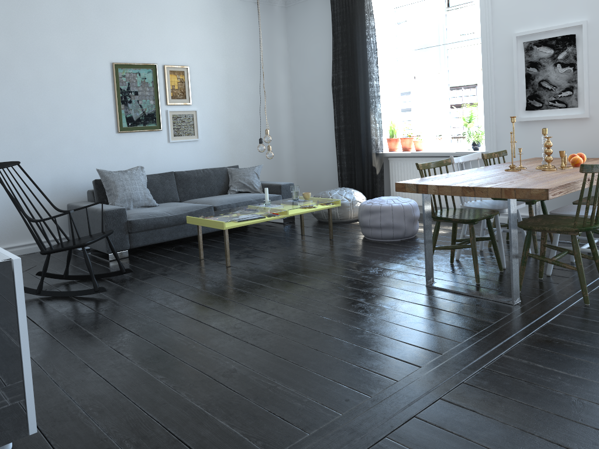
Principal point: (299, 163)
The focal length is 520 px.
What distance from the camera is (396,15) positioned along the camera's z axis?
6.87 meters

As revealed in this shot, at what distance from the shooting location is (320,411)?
6.64 ft

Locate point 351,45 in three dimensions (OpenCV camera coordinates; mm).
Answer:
(670, -1526, 6670)

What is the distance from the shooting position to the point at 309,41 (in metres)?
7.44

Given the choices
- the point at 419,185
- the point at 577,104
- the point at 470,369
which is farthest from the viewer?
the point at 577,104

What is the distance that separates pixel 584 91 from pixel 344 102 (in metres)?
2.91

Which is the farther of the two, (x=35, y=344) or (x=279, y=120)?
(x=279, y=120)

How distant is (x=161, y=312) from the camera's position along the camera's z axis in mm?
3297

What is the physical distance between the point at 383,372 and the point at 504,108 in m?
3.85

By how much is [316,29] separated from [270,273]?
4.32m

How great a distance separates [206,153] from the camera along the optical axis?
269 inches

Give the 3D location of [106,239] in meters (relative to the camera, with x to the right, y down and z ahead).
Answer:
(-1.79, 0.71, 4.77)

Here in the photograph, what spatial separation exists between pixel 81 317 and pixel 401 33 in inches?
206

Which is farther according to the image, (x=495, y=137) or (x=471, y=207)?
(x=495, y=137)

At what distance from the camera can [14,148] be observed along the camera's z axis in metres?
5.29

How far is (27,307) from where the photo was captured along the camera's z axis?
140 inches

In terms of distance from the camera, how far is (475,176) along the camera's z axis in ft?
12.0

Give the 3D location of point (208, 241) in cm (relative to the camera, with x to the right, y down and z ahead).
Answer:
(-96, 83, 544)

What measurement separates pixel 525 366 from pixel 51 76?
5.22 metres

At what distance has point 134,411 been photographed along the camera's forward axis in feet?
6.92

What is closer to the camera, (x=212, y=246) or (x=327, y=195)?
(x=212, y=246)

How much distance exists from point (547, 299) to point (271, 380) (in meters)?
1.82

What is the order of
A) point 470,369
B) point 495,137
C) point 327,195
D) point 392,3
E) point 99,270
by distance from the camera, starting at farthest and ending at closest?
point 392,3
point 327,195
point 495,137
point 99,270
point 470,369
